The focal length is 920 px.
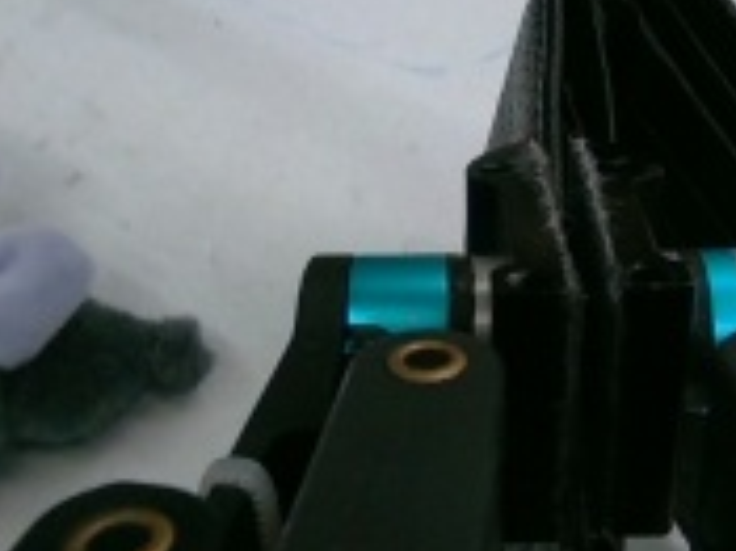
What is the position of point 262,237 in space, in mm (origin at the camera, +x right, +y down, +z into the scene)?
(-25, -9, 227)

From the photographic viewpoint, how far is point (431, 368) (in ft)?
0.260

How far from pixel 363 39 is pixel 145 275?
0.308 ft

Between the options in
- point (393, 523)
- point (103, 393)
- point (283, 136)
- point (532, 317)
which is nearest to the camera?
point (393, 523)

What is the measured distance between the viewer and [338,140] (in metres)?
0.243

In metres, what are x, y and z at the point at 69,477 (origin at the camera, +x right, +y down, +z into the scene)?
(-0.060, 0.041, 0.196)

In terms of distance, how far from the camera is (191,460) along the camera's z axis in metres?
0.198

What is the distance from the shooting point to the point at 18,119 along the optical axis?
24.6cm

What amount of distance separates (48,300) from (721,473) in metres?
0.134

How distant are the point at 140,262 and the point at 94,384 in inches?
1.80

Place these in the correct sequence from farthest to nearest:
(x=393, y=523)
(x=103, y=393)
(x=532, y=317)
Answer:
(x=103, y=393), (x=532, y=317), (x=393, y=523)

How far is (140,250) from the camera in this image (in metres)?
0.225

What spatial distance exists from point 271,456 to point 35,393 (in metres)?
0.112

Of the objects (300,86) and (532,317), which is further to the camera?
(300,86)

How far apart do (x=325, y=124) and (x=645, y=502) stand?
17.2 cm

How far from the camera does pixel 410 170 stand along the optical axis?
9.36 inches

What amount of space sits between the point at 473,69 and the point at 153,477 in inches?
5.46

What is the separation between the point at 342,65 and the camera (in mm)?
257

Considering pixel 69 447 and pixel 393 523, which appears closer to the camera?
pixel 393 523

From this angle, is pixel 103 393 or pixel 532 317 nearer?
pixel 532 317

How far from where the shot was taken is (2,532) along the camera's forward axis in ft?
0.627

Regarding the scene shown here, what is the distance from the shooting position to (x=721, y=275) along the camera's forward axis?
0.088m

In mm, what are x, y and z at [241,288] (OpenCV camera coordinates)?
(-29, 3, 219)
